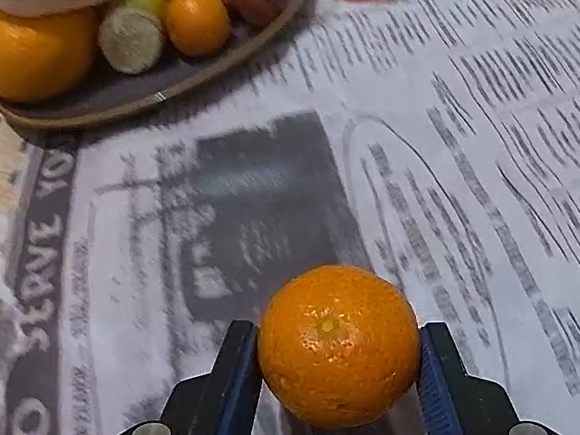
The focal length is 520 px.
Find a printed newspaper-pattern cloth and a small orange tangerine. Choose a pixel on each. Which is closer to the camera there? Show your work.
Printed newspaper-pattern cloth: at (517, 126), depth ≈ 20.6 cm
Small orange tangerine: at (337, 358), depth ≈ 10.4 cm
Comparison: 10.4 < 20.6
Closer: small orange tangerine
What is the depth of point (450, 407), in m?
0.089
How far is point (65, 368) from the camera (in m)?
0.154
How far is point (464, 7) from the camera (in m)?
0.254
